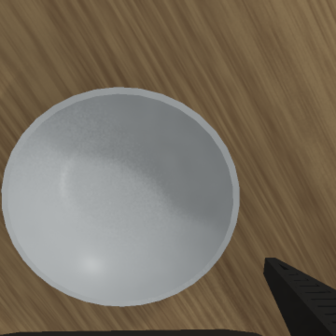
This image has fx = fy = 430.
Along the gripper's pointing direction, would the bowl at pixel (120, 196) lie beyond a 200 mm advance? No.
